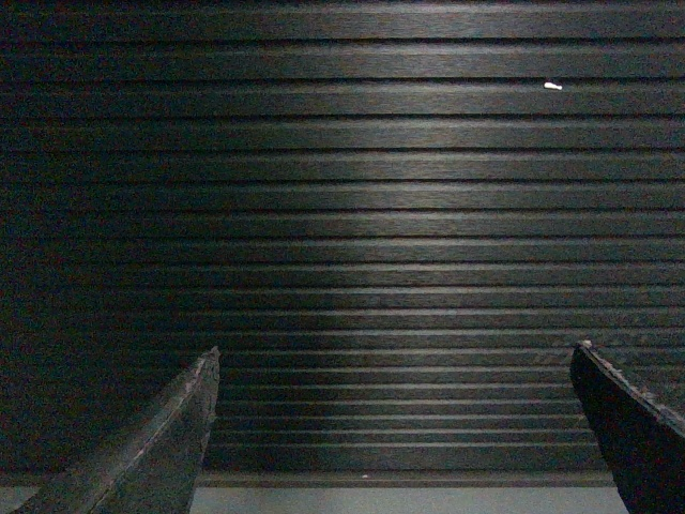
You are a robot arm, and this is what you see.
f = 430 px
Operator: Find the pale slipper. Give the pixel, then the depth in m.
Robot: I can't find the pale slipper in this picture.
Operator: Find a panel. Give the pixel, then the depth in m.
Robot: (385, 218), 0.317 m
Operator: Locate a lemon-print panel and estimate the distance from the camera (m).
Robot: There isn't a lemon-print panel in this view.
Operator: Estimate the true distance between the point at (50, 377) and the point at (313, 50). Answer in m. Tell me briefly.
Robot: Roughly 0.369 m.
